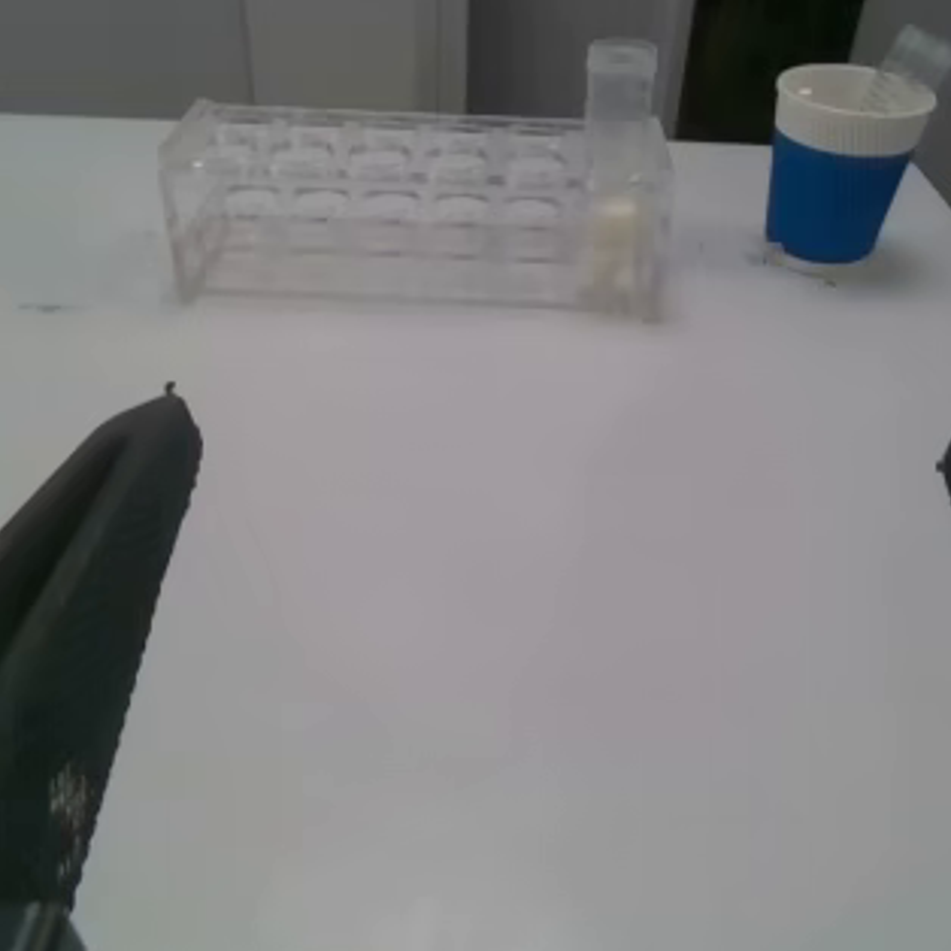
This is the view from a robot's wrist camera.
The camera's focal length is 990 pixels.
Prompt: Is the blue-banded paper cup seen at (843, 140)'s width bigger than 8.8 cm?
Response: nope

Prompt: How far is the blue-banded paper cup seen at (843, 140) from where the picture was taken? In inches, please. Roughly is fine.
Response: The blue-banded paper cup seen at (843, 140) sits about 19 in away.

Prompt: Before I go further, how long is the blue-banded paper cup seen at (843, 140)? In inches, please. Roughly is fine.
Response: Probably 4 in.

